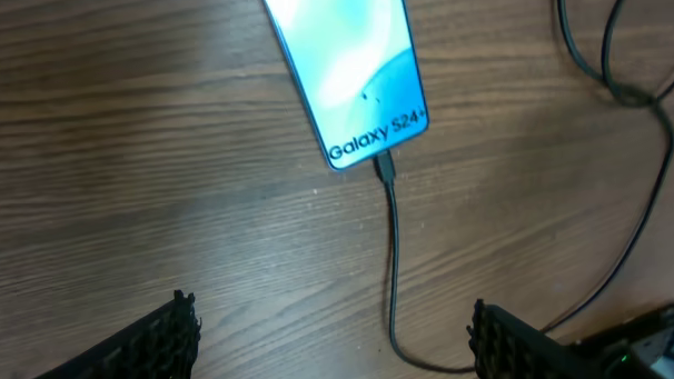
Prompt: Need depth of the spot at x=170, y=96 from the camera. Use millimeters. No need to be exact.
Response: 194 mm

Prompt: How far off is the spot at x=621, y=200 from whoever took this picture? Use millimeters. No need to be exact.
Response: 366 mm

Prompt: Depth of the spot at x=342, y=33 from the viewer? Use millimeters. No need to be exact.
Response: 203 mm

Prompt: Please report the distance between the lens and the spot at x=541, y=111. Use millimeters. No need to be exact.
Response: 284 mm

Prompt: Give an estimate of the distance between the spot at x=170, y=96 and the spot at x=250, y=67. Use millimeters. No need to be exact.
Response: 46 mm

